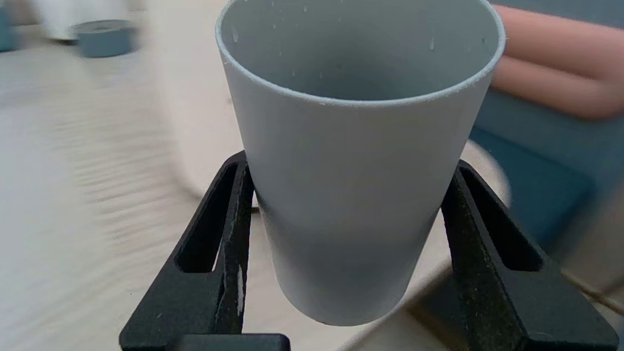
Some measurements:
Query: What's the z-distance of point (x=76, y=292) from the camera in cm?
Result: 32.3
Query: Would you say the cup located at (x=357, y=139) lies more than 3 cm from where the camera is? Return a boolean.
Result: True
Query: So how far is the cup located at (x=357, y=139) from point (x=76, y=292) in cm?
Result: 35.0
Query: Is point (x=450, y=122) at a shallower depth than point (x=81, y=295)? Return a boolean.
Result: True
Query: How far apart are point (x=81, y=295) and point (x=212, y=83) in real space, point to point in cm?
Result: 22.3
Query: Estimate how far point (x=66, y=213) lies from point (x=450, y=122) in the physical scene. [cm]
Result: 45.6
